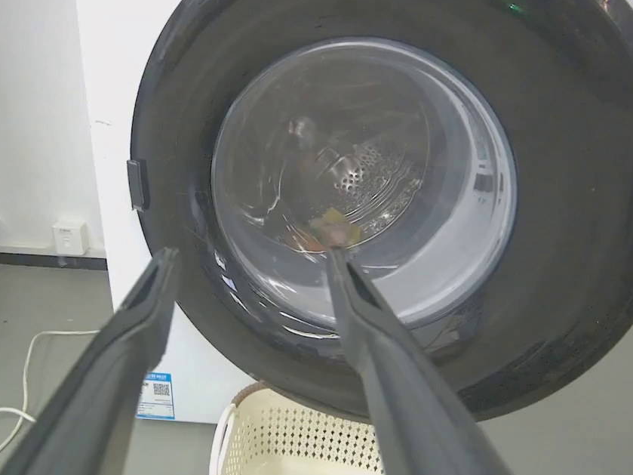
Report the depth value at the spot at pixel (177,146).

41.2 cm

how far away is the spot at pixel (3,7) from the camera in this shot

78.5 cm

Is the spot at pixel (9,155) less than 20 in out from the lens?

No

